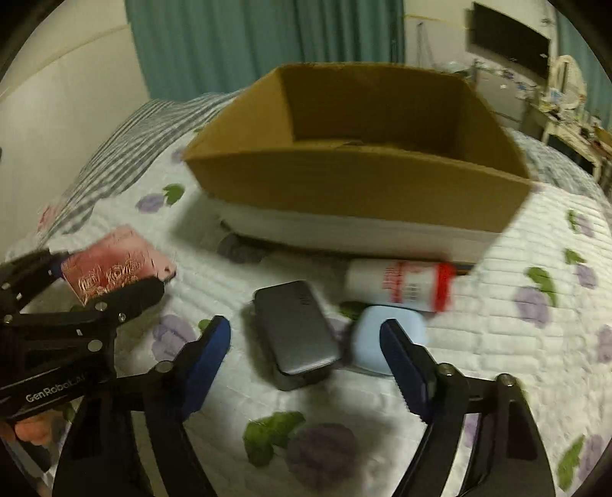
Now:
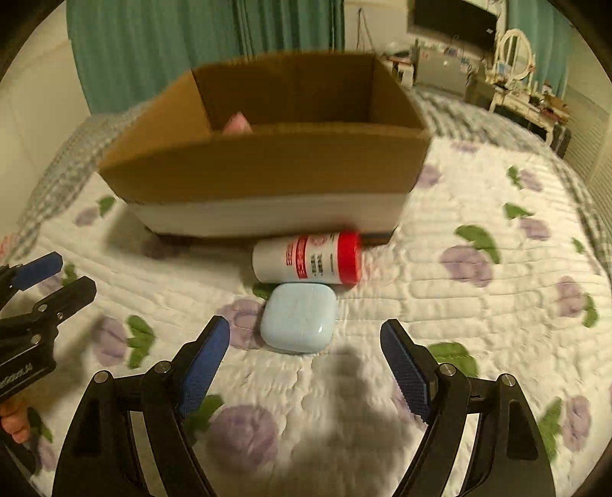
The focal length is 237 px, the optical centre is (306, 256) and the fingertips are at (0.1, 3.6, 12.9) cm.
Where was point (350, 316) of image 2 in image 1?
[434, 344]
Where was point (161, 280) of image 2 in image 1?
[239, 286]
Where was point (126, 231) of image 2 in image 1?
[198, 226]
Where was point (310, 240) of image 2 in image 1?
[406, 267]
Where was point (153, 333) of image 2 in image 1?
[229, 342]
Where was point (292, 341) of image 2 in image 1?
[380, 364]
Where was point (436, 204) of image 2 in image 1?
[510, 242]
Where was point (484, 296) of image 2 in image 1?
[541, 337]
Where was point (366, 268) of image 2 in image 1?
[449, 299]
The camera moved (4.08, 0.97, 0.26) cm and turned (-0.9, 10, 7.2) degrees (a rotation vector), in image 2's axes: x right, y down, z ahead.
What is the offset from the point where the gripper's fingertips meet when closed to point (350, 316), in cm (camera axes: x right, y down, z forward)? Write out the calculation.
Match in image 1: (434, 344)
Lens distortion: too large to triangulate
Depth by eye ~ 15.5 cm
Right of the camera = (x - centre x) * depth / focal length = (350 - 306) * 15.5 / 237 = 2.9 cm
Down from the camera = (y - centre y) * depth / focal length = (316 - 256) * 15.5 / 237 = 3.9 cm
From the fingertips = (right, down, depth) - fingertips = (2.9, 3.9, 15.5) - (0.1, 3.6, 12.9) = (2.8, 0.3, 2.6) cm
Between the fingers? no
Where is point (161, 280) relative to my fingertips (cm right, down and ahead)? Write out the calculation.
Match in image 1: (239, 286)
Lens distortion: too large to triangulate
Depth by eye ~ 18.0 cm
Right of the camera ~ -12.8 cm
Down from the camera ~ 2.1 cm
From the fingertips = (right, down, depth) - fingertips = (-12.8, 2.1, 18.0) - (0.1, 3.6, 12.9) = (-12.9, -1.5, 5.1) cm
Between the fingers? no
